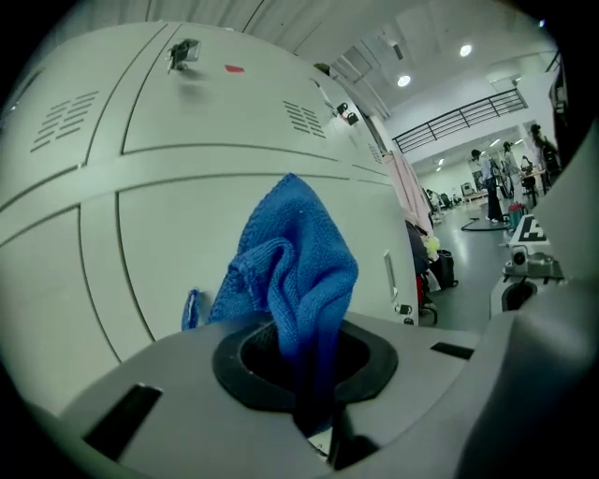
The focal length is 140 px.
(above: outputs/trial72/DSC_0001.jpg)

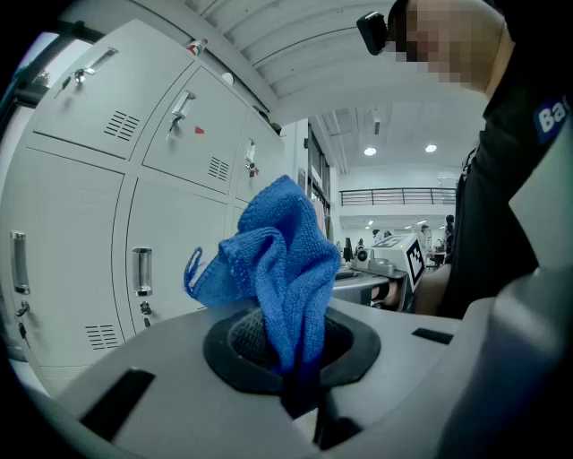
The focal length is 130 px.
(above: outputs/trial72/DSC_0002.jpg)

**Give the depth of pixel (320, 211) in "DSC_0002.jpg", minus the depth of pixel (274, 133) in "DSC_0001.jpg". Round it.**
124 cm

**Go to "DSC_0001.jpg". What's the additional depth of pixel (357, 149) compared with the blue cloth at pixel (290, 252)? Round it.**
approximately 19 cm

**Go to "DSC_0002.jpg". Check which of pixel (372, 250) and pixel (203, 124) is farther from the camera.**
pixel (203, 124)

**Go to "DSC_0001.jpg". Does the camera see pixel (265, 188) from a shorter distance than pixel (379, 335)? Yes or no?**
no

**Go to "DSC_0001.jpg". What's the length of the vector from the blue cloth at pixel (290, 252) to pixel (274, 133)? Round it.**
approximately 14 cm

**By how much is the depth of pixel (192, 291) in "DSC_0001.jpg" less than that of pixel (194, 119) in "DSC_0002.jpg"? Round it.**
22 cm

